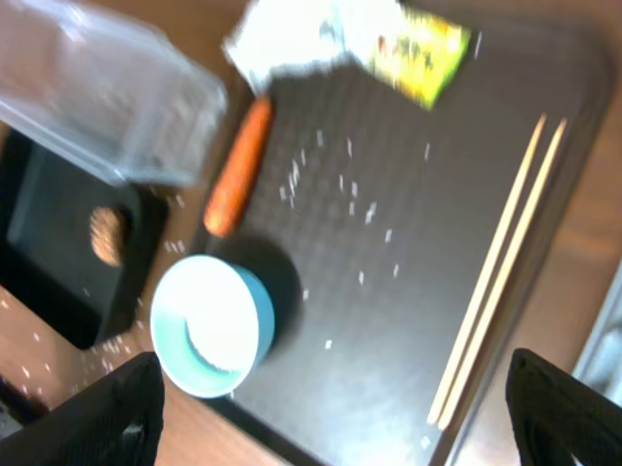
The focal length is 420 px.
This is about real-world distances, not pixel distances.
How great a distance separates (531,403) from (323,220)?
0.311 meters

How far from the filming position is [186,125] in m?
0.400

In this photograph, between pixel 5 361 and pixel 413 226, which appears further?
pixel 5 361

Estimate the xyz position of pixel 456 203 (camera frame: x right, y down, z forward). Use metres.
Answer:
(0.114, -0.023, 0.323)

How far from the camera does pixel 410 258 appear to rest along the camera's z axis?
1.108 ft

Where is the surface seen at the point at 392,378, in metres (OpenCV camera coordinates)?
(0.067, 0.119, 0.340)

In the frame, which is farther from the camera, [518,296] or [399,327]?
[399,327]

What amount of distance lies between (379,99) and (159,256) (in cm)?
28.7

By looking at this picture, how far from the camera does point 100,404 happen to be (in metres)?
0.067

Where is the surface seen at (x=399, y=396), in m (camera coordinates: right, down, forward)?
(0.072, 0.132, 0.337)

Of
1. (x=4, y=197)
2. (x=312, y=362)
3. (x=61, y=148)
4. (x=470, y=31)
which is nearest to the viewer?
(x=470, y=31)

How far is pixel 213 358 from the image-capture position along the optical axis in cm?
41.2

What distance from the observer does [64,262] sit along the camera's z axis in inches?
21.12

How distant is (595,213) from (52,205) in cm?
59.2

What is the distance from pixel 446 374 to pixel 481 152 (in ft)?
0.569

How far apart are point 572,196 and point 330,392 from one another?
24.8cm

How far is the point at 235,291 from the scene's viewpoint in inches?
15.39

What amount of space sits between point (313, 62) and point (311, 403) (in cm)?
30.6

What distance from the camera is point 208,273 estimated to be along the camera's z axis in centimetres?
38.9

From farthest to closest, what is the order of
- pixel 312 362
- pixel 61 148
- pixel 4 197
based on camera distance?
pixel 4 197
pixel 61 148
pixel 312 362

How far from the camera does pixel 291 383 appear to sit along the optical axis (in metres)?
0.383

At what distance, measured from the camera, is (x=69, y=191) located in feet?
1.765

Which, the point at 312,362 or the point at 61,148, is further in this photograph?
the point at 61,148
